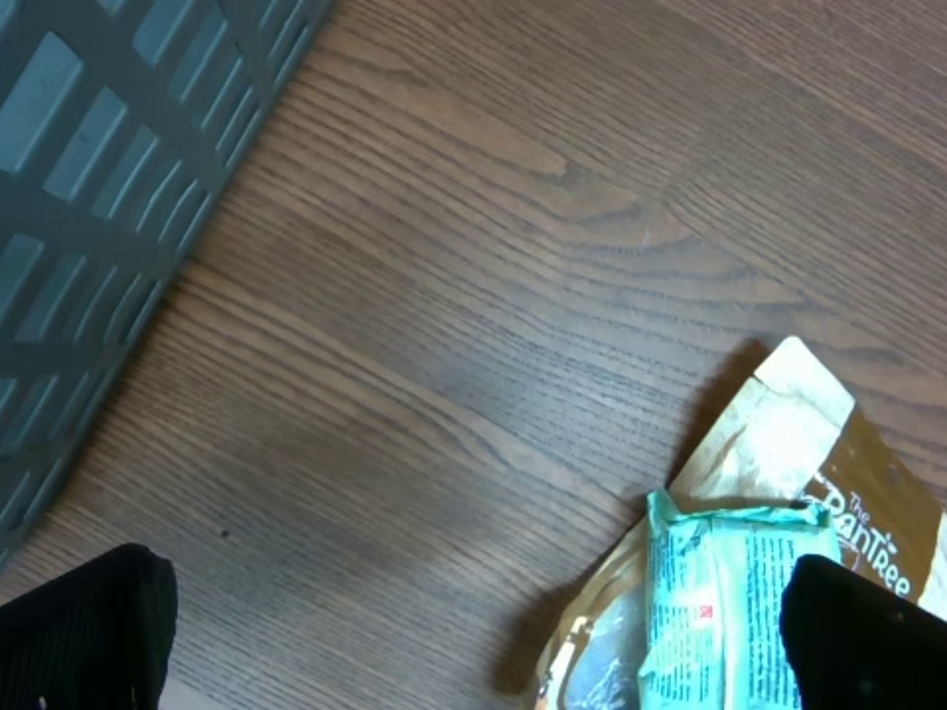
Check whether the teal packet located at column 723, row 553 sits less than 0.45 meters away from the jaw tips. (yes/no)

yes

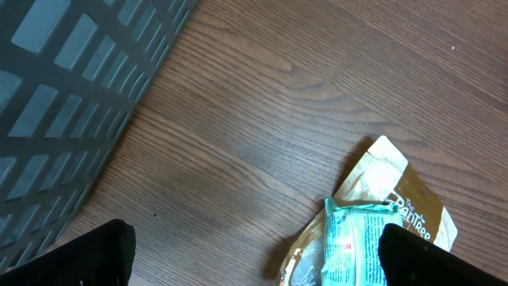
Check whether the teal packet located at column 355, row 222 sits less than 0.078 meters away from the jaw tips. (yes/no)

no

